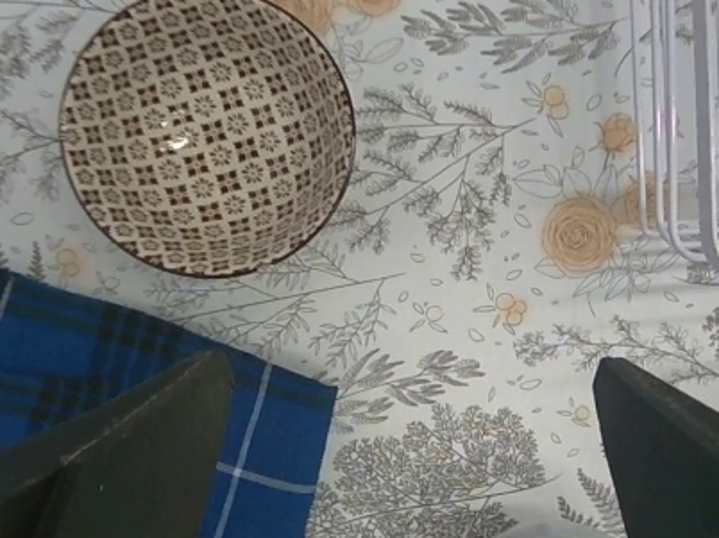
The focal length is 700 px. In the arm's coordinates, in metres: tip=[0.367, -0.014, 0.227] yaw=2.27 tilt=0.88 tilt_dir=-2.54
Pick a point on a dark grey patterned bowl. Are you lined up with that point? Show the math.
Dark grey patterned bowl: at (208, 131)
Spot straight below the gripper: (364, 317)
Error right in the picture ≈ -0.076 m
Error up in the picture ≈ 0.089 m
Picture right, in the arm's axes = (cos(yaw), sin(yaw)) = (cos(2.27), sin(2.27)) = (-0.644, 0.765)
Picture up, in the arm's axes = (-sin(yaw), cos(yaw)) = (-0.765, -0.644)
Move = error right · picture right + error up · picture up = -0.076 · (-0.644, 0.765) + 0.089 · (-0.765, -0.644) = (-0.019, -0.115) m
New position = tip + move = (0.367, -0.014) + (-0.019, -0.115) = (0.348, -0.129) m
Distance to move = √((-0.019)² + (-0.115)²) = 0.117 m
Lined up (within 0.02 m)? 0.117 ≥ 0.02, so no
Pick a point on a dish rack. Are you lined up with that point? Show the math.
Dish rack: at (678, 120)
Spot straight below the gripper: (364, 317)
Error right in the picture ≈ 0.161 m
Error up in the picture ≈ 0.103 m
Picture right, in the arm's axes = (cos(yaw), sin(yaw)) = (cos(2.27), sin(2.27)) = (-0.644, 0.765)
Picture up, in the arm's axes = (-sin(yaw), cos(yaw)) = (-0.765, -0.644)
Move = error right · picture right + error up · picture up = 0.161 · (-0.644, 0.765) + 0.103 · (-0.765, -0.644) = (-0.182, 0.057) m
New position = tip + move = (0.367, -0.014) + (-0.182, 0.057) = (0.185, 0.043) m
Distance to move = √((-0.182)² + 0.057²) = 0.191 m
Lined up (within 0.02 m)? 0.191 ≥ 0.02, so no
